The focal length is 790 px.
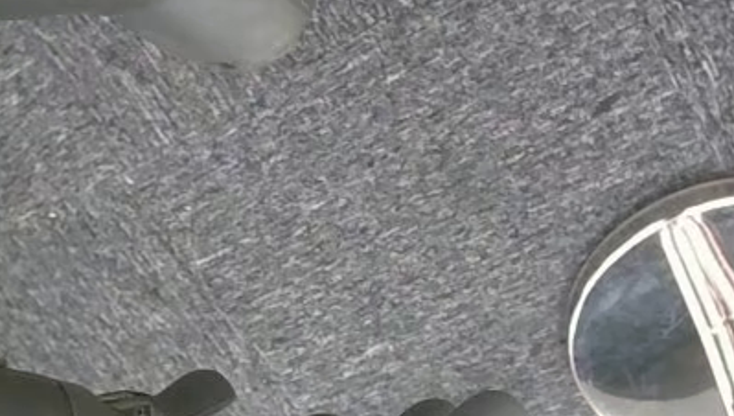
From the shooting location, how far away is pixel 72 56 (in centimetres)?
69.0

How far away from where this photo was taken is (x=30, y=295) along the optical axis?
2.684 ft

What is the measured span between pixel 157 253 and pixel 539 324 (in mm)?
380

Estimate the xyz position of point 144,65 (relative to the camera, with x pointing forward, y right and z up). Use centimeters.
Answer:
(68.9, -19.7, 12.5)

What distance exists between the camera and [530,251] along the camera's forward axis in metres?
0.735

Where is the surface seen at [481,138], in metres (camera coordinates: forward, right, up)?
(0.690, 0.096, 0.059)

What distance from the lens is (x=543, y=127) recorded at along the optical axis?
0.680m

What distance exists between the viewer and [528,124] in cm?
68.0

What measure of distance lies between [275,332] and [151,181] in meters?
0.199

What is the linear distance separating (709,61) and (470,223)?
0.767 feet

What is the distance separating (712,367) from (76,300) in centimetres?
61.2

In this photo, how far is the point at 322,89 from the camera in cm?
68.2

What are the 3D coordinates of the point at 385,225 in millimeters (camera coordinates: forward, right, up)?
(736, 15, -17)

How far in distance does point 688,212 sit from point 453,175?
0.197 meters

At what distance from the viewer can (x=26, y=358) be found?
861 mm

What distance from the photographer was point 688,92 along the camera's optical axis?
0.655 m

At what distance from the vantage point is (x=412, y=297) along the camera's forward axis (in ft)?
2.527

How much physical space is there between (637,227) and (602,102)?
113 millimetres
